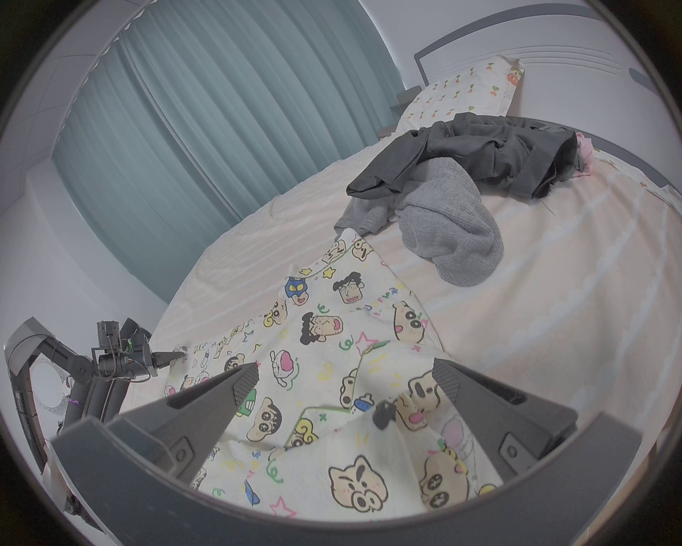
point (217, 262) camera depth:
30 in
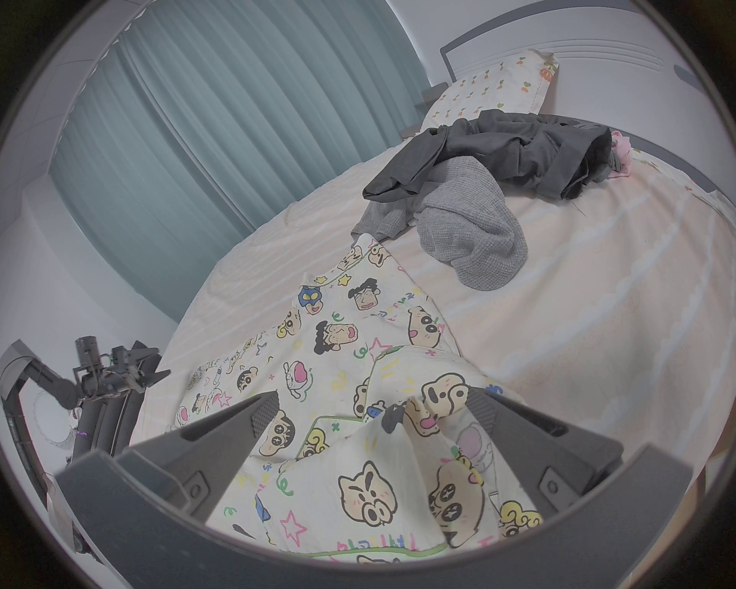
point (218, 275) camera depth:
37 in
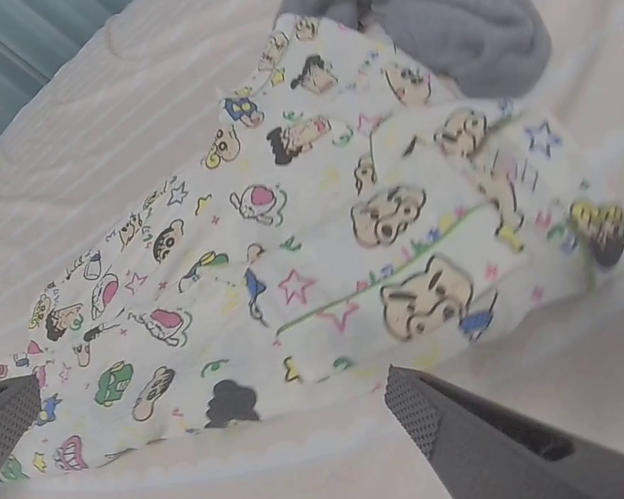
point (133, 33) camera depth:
29 in
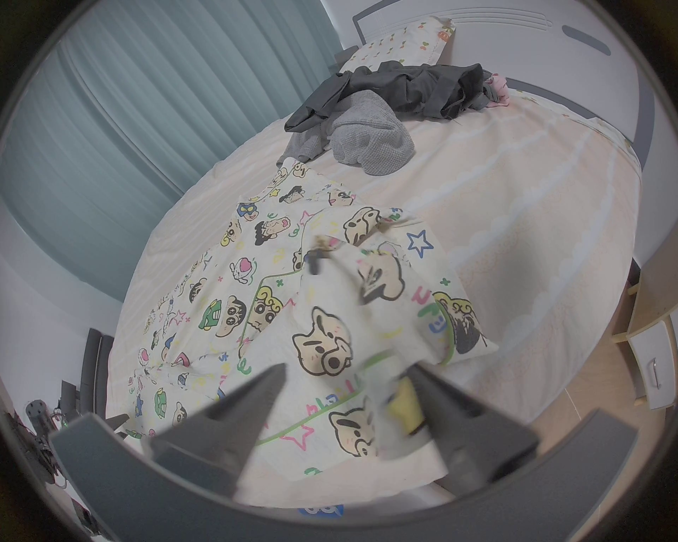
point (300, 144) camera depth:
13 in
